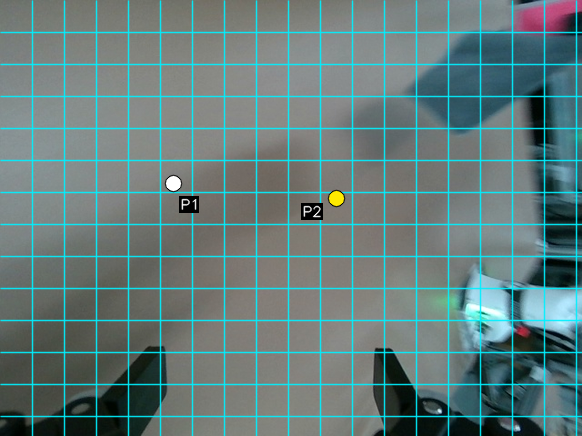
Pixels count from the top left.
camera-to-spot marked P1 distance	19 inches.
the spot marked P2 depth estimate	27 inches.
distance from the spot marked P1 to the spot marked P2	13 inches.
